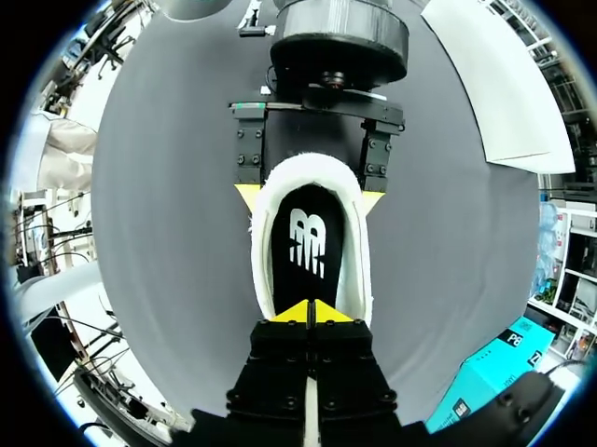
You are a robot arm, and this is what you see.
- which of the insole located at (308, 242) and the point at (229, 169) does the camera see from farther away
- the point at (229, 169)
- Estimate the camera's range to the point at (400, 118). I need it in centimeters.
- 11.9 cm
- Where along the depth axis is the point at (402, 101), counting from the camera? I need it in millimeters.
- 190 mm
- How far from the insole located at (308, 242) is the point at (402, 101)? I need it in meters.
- 0.211 m
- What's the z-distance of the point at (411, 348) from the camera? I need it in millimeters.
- 227 mm
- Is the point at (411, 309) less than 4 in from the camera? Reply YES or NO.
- NO
